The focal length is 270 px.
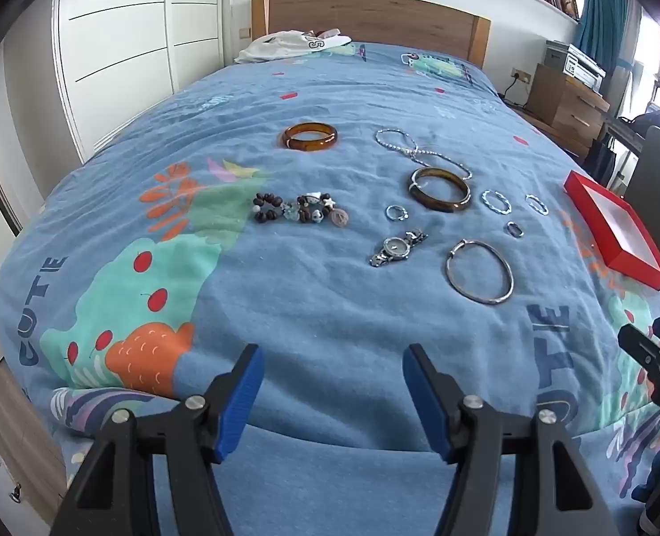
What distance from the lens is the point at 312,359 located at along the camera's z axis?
16.1 cm

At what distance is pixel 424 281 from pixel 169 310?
0.20 metres

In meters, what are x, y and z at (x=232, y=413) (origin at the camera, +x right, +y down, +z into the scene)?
(-0.031, 0.045, 0.073)

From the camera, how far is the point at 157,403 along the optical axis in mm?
123

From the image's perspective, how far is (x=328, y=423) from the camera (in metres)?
0.14

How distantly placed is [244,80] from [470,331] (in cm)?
88.5

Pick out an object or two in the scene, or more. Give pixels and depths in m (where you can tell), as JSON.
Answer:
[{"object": "large silver bangle", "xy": [479, 271]}, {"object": "amber bangle", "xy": [310, 136]}, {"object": "beaded bracelet", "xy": [299, 208]}, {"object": "blue printed bedspread", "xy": [320, 324], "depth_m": 0.178}, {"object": "silver chain", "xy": [415, 148]}, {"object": "wristwatch", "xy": [396, 248], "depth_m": 0.231}]

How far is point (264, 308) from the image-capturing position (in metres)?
0.18

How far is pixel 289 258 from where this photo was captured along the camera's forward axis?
217 millimetres

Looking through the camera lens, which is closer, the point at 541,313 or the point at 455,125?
the point at 541,313

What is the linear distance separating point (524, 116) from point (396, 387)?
188.2 cm

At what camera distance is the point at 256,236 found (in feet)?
0.76

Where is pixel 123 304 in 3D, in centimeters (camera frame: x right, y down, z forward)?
(-17.9, 3.0, 18.5)

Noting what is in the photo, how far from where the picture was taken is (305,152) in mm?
324

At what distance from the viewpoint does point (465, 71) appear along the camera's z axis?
1.04 metres

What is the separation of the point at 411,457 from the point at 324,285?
0.13m

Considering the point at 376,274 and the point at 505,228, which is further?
the point at 505,228

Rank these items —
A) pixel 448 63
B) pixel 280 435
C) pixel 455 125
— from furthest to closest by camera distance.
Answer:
1. pixel 448 63
2. pixel 455 125
3. pixel 280 435
